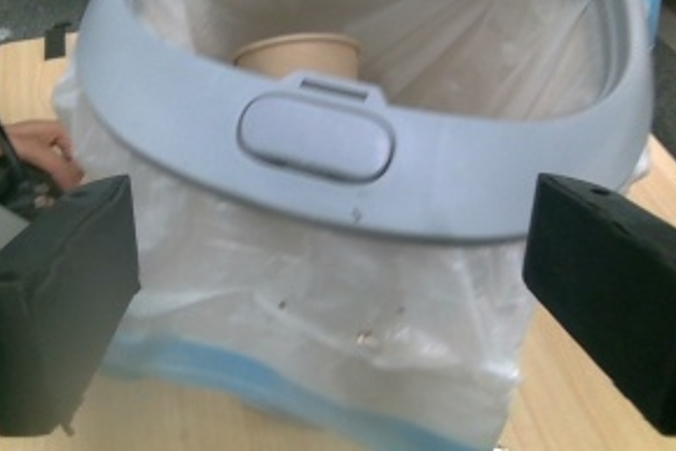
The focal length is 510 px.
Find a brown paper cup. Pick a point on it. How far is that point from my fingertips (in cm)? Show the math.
Where the fingertips would meet: at (327, 199), depth ≈ 11.2 cm
Brown paper cup: at (323, 52), depth ≈ 26.9 cm
Forward = object depth − fingertip depth = 26.9 − 11.2 = 15.7 cm
Right of the fingertips ≈ 1.1 cm
Down from the fingertips ≈ -6.9 cm
Distance = √(forward² + right² + down²) = √(15.7² + 1.1² + (-6.9)²) = 17.2 cm
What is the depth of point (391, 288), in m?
0.141
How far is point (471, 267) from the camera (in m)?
0.130
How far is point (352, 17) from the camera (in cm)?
28.9
